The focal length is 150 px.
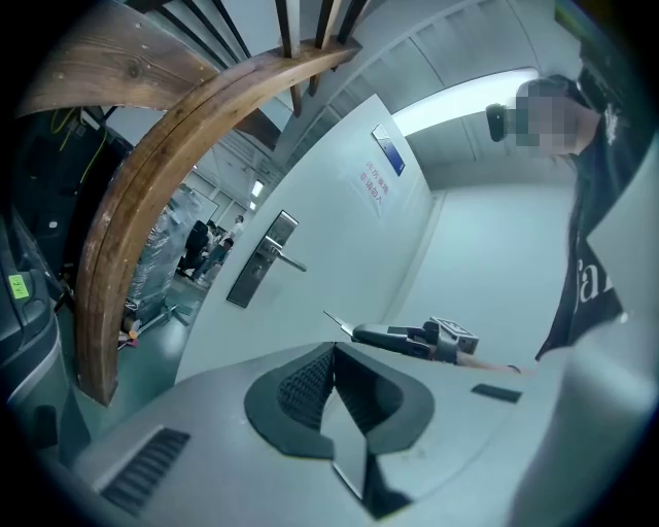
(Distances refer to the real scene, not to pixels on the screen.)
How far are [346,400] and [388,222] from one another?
0.84 metres

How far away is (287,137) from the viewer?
5.599 feet

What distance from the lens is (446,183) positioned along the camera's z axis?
109.9cm

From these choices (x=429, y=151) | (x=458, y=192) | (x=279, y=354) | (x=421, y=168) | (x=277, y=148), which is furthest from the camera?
(x=277, y=148)

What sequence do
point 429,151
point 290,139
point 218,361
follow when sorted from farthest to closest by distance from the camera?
1. point 290,139
2. point 429,151
3. point 218,361

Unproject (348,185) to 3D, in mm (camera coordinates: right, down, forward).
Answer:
(71, -334, 618)

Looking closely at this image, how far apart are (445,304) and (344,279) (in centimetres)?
59.5

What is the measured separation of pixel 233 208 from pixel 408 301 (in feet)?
17.50

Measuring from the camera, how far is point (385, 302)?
0.91m

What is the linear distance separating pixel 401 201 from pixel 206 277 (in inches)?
151.98

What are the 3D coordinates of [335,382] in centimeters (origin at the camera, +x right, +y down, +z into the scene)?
(0.2, 8.7, 9.8)

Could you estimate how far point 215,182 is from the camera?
3.93m

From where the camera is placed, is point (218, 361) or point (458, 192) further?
point (458, 192)

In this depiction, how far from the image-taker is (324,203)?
0.57 m

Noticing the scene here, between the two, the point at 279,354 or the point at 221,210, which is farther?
the point at 221,210

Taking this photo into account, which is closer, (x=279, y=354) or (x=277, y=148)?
(x=279, y=354)

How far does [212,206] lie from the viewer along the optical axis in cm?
362.1

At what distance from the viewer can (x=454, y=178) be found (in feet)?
3.47

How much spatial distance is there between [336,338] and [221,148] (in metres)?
4.47

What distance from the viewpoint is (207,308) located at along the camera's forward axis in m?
0.41

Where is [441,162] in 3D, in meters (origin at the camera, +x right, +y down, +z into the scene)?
(1.112, -1.040, 1.220)

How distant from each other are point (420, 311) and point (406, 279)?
0.24m

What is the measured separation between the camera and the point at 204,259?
2.69m
